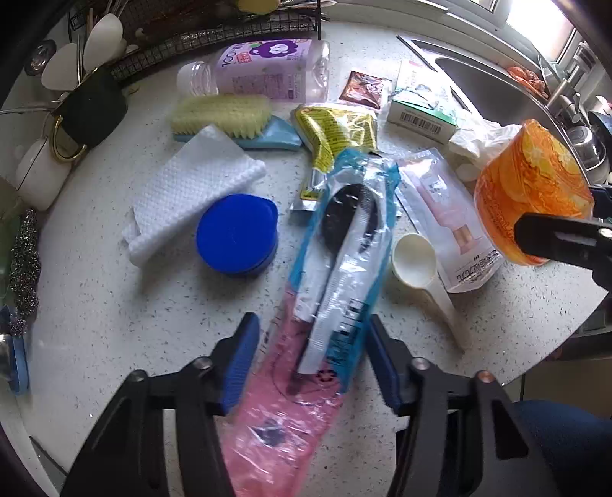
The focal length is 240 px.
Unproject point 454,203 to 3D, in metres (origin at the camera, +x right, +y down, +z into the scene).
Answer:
(0.099, -0.036, 0.135)

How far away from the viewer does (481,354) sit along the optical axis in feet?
0.346

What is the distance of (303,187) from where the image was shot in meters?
0.135

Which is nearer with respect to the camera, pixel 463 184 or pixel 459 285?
pixel 459 285

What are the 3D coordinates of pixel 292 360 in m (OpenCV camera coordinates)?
(-0.008, 0.047, 0.097)

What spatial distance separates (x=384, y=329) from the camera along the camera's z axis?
0.315 feet

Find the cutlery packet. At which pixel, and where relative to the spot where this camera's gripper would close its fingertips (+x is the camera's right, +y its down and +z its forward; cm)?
[337, 275], offset (1.2, -2.6, -3.0)

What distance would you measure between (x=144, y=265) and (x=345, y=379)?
0.138 metres

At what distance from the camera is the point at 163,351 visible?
11.0 cm

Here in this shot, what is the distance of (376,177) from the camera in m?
0.107

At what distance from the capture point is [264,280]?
12.2 cm

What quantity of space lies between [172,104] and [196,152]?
0.374 feet

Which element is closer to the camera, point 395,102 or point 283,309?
point 283,309

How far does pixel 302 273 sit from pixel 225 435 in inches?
3.95

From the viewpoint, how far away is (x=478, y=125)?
0.426 feet

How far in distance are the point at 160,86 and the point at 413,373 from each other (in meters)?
0.372

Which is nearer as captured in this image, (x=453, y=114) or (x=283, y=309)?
(x=283, y=309)

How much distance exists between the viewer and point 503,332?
0.108 meters
